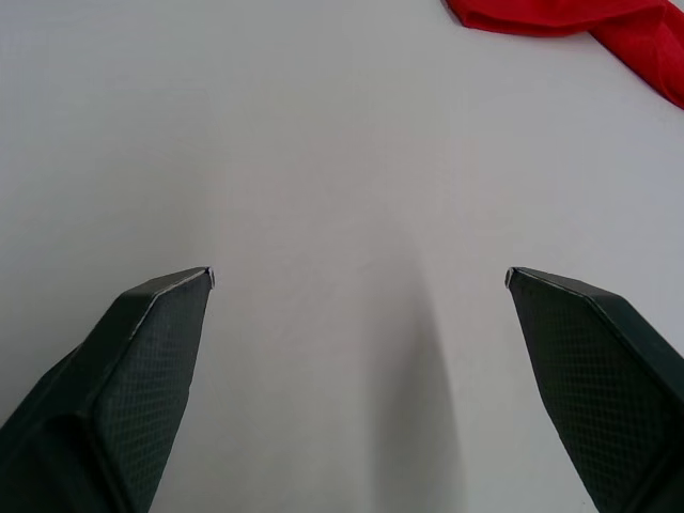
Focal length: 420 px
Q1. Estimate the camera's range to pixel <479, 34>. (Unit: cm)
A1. About 24.1 centimetres.

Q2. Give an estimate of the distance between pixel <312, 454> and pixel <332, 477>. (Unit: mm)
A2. About 6 millimetres apart.

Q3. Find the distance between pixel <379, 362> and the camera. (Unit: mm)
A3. I'd say 111 millimetres.

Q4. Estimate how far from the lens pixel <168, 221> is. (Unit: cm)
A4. The camera is 11.8 centimetres from pixel <168, 221>.

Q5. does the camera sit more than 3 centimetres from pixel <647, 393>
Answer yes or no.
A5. Yes.

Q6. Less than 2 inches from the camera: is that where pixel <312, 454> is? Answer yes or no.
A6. No.

